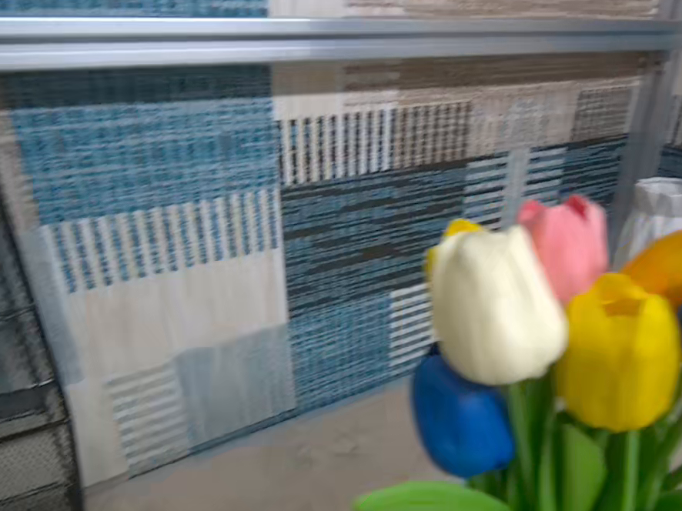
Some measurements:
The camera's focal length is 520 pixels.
1. If this image were displayed normally, would the yellow tulip seen at (617, 368) show up on the right or left half?
A: right
B: left
A
2. Would shifting the yellow tulip seen at (617, 368) a little to the right in the picture bring it closer to the white tulip seen at (499, 313) there?
A: no
B: yes
A
3. To spot the white tulip seen at (499, 313) near the end of an edge-to-edge sweep of the photo, should the sweep begin at the left or right edge?
A: right
B: left
B
